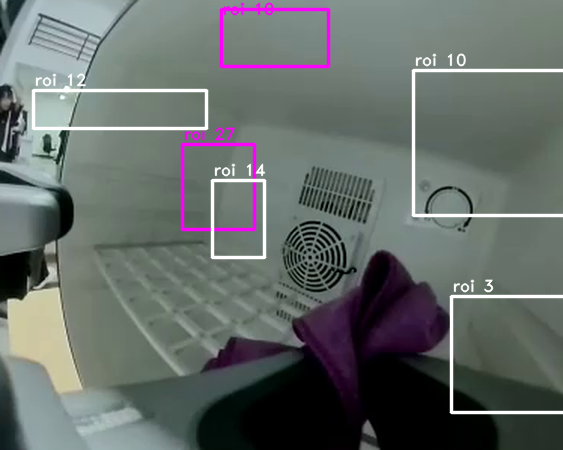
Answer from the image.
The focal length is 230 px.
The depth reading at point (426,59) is 7.6cm.
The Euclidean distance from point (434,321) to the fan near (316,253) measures 16.6cm.
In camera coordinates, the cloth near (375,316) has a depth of 8.9cm.
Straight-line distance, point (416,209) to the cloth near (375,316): 14.5cm.
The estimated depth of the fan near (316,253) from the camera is 24.4cm.
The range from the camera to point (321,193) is 25.5cm.
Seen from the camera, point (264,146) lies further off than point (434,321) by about 22.3cm.
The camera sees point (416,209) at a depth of 19.0cm.
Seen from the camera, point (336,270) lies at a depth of 23.0cm.
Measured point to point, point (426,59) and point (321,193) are 18.5cm apart.
